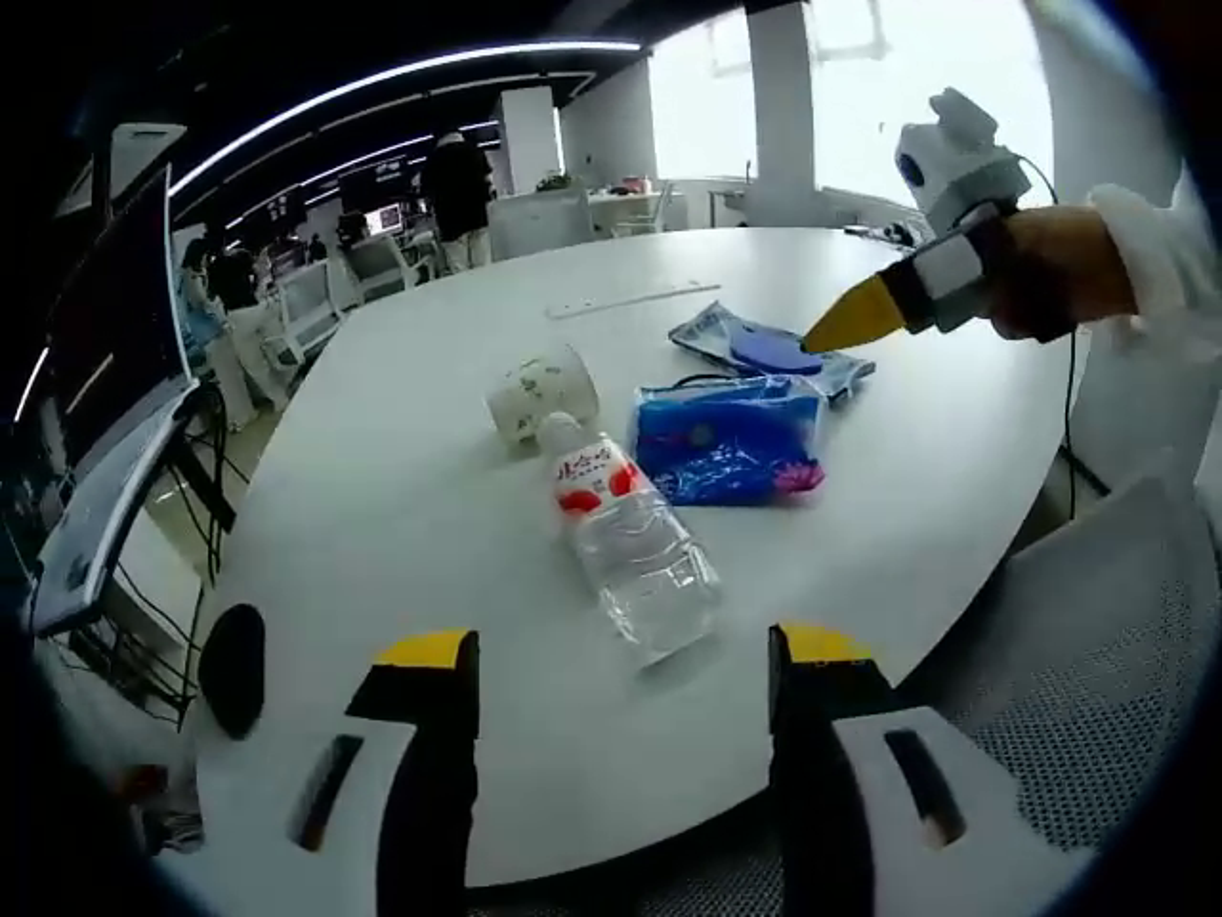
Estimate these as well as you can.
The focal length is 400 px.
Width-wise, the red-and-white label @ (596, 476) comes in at 4.4 cm.
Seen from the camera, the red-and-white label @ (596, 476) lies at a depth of 21.2 cm.
